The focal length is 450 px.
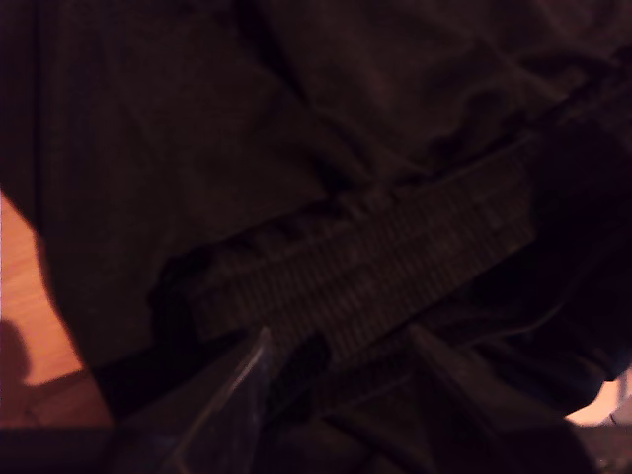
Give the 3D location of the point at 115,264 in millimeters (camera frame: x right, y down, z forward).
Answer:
(-89, 8, 188)

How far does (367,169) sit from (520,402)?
0.15 metres

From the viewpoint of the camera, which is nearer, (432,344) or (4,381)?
(432,344)

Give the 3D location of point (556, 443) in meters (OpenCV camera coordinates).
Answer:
(0.031, 0.027, 0.060)

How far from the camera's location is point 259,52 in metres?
0.21

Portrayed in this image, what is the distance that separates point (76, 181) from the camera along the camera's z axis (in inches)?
7.16

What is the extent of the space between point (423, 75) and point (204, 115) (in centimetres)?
11.8

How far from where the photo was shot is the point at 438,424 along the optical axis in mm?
105

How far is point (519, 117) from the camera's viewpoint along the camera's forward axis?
0.26 meters

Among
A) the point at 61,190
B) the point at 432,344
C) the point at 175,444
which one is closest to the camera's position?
the point at 175,444

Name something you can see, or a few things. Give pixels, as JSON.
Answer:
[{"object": "gathered ribbed waistband", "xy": [395, 268]}]

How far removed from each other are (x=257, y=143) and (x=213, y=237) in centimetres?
4.9

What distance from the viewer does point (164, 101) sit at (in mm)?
198

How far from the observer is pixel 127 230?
0.19m

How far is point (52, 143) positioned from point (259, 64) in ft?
0.31

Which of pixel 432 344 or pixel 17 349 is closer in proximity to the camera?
pixel 432 344

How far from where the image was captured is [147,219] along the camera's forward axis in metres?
0.19

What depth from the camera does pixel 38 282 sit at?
0.605 ft
